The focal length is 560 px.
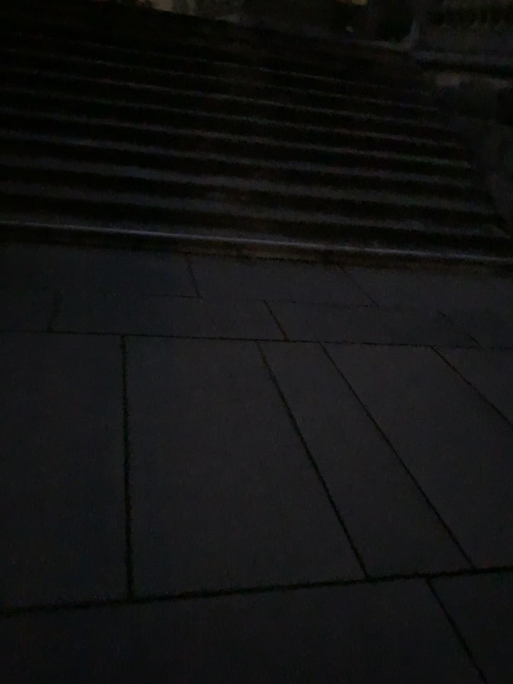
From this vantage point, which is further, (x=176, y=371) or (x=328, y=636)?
(x=176, y=371)

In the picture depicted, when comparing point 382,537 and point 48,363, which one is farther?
point 48,363

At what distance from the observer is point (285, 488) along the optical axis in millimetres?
2162

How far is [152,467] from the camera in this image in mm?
2146

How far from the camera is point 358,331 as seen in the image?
3.69m

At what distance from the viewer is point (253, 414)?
8.55 feet

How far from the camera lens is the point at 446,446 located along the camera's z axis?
8.52ft

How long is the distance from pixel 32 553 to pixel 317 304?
2.71 m

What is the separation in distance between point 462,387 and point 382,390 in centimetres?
51

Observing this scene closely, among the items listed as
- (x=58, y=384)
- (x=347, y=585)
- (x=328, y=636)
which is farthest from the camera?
(x=58, y=384)

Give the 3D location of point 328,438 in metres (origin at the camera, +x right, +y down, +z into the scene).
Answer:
(0.33, 0.46, 2.52)

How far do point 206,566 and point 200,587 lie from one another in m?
0.08

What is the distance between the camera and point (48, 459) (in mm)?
2096

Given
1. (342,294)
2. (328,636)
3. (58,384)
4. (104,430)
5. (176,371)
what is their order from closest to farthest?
(328,636) → (104,430) → (58,384) → (176,371) → (342,294)

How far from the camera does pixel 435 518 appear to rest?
7.00ft

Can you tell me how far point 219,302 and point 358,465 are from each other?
68.1 inches

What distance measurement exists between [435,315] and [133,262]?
227 cm

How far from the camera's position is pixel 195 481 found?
2.12 m

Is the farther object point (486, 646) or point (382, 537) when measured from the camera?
point (382, 537)

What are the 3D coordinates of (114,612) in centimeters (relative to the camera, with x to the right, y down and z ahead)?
(-39, 77, 158)

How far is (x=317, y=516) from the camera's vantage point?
2049 millimetres

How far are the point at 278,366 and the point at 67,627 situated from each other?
178cm

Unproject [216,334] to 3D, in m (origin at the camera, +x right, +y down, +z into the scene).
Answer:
(-0.23, 0.00, 3.31)
